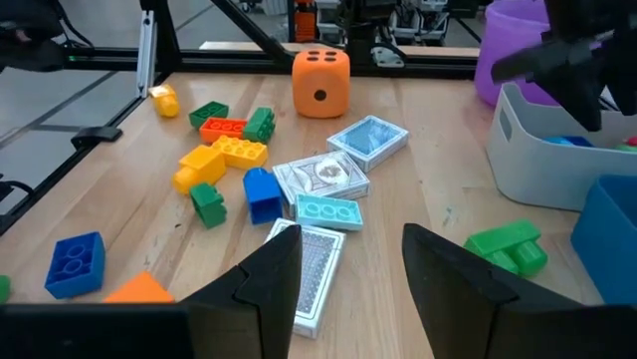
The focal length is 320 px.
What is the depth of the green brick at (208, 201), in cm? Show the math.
Real span ≈ 4.3 cm
Edges: (202, 183), (216, 225)
Span in the image = sqrt((216 - 202)^2 + (225 - 183)^2) = 44 px
Distance from the camera = focal length * real span / span in the image = 320 * 4.3 / 44 = 31.3 cm
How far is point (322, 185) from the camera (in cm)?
33.9
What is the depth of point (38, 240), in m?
0.303
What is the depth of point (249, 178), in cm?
33.1
